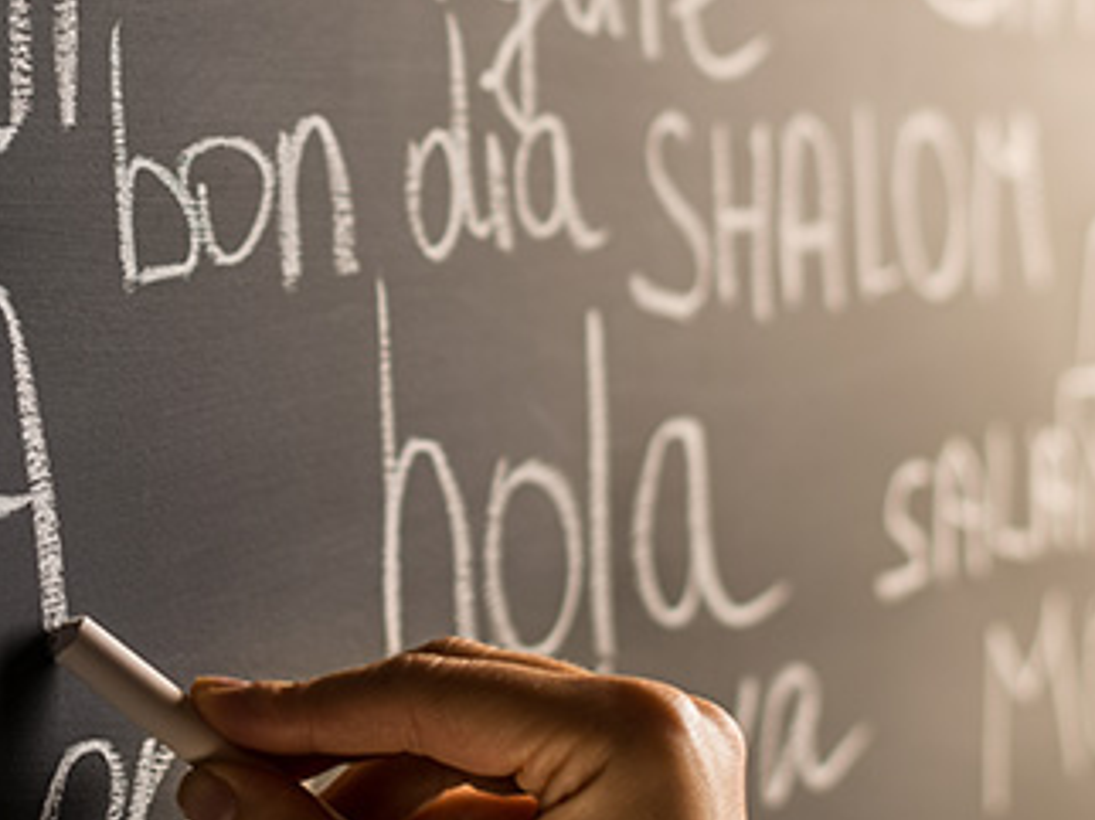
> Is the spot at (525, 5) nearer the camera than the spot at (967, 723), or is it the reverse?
the spot at (525, 5)
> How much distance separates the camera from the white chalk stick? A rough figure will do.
65 cm
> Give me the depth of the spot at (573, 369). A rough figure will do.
75 cm
